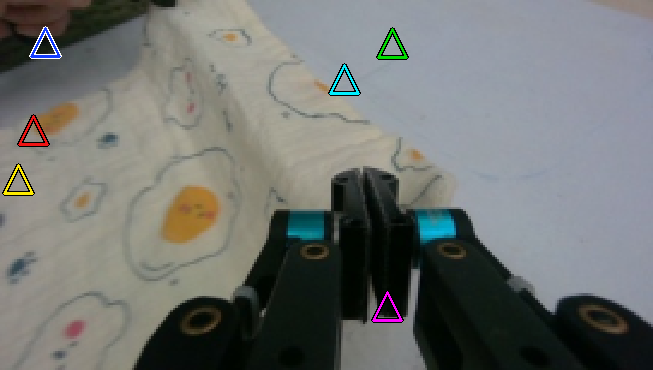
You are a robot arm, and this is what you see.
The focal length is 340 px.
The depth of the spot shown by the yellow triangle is 0.23 m.
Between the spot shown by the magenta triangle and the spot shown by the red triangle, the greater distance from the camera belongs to the spot shown by the red triangle.
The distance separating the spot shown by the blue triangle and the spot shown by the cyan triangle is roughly 0.26 m.
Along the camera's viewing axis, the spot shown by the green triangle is 0.27 m out.
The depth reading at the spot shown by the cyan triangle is 0.25 m.
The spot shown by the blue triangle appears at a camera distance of 0.28 m.
